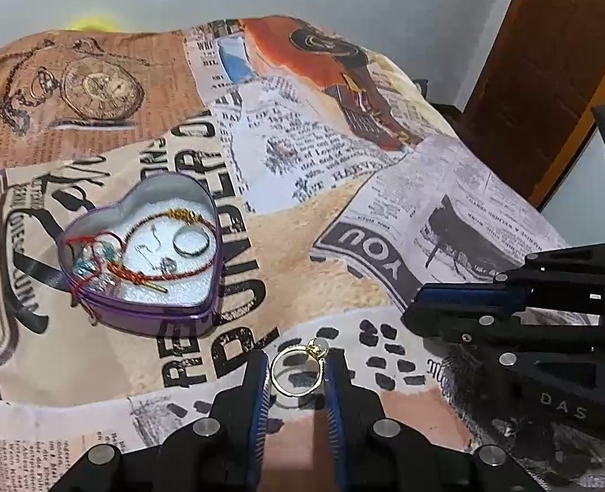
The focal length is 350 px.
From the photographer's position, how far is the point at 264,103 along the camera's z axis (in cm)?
36.2

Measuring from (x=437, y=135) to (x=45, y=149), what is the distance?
516 millimetres

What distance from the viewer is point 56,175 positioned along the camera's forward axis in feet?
0.876

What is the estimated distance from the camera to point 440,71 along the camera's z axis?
178.7 centimetres

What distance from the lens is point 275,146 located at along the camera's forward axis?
303 millimetres

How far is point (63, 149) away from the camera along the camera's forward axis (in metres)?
0.339

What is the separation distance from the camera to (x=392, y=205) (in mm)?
234

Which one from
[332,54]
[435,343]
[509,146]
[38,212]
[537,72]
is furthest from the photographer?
[509,146]

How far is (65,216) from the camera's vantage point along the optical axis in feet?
0.696

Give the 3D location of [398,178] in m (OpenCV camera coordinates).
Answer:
(0.078, -0.056, 0.274)

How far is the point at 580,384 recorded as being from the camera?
0.088 metres

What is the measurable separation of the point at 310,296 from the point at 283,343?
0.102 ft

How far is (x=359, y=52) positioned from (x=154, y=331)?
0.643m

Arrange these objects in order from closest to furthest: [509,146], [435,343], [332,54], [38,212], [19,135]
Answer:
1. [435,343]
2. [38,212]
3. [19,135]
4. [332,54]
5. [509,146]

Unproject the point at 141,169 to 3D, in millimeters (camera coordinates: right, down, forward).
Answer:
(-126, -63, 250)

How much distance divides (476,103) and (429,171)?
6.652 ft

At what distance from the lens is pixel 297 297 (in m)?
0.182

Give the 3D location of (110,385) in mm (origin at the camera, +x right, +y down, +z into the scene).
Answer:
(-102, 72, 152)

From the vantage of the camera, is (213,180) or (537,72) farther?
(537,72)

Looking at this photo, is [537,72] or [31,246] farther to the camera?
[537,72]

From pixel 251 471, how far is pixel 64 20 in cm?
141.2

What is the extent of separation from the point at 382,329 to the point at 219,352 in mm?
88

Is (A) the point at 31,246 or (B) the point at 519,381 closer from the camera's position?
(B) the point at 519,381
